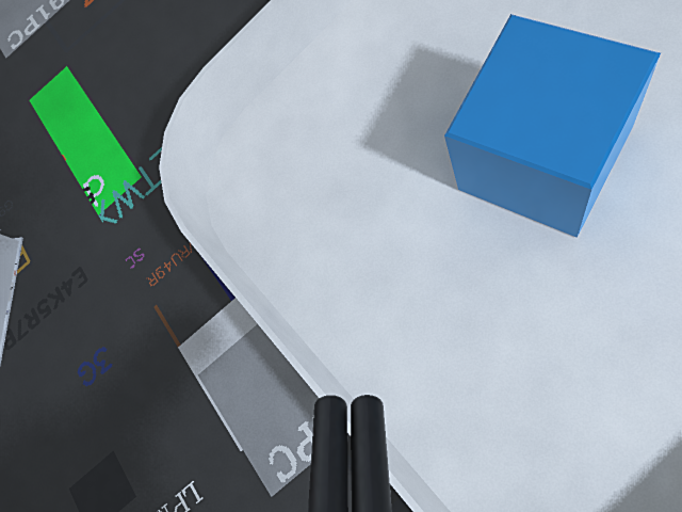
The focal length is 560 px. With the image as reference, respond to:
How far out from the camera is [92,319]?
0.283 m

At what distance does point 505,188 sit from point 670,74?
0.089 metres

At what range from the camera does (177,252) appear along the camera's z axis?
0.279 m

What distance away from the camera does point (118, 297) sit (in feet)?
0.925

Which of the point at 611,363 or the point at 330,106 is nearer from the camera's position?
the point at 611,363

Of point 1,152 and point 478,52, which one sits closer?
point 478,52

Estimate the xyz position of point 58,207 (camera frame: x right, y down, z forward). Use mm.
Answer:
(-156, -27, 311)

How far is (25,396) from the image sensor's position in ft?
0.926

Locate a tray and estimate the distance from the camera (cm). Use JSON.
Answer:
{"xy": [437, 270], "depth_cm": 23.5}

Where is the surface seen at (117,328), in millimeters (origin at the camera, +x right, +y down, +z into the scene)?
(-110, 35, 277)

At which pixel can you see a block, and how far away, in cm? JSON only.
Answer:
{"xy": [548, 121], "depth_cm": 18.5}

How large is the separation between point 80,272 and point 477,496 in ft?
0.723

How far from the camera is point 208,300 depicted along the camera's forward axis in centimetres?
26.7

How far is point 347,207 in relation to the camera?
0.255 metres

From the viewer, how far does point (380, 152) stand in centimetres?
25.8

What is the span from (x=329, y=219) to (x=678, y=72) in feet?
0.511

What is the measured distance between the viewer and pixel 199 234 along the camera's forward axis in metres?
0.246

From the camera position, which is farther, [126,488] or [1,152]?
[1,152]

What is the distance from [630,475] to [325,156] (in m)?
0.178
